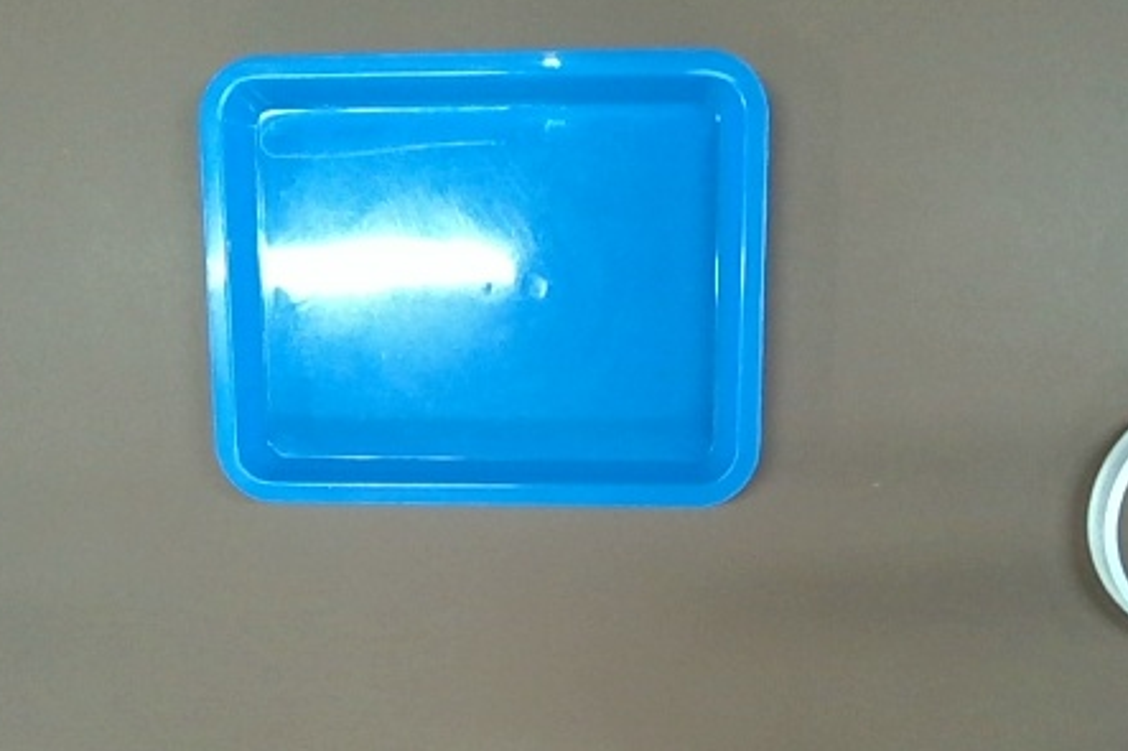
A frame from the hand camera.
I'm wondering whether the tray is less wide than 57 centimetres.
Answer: Yes.
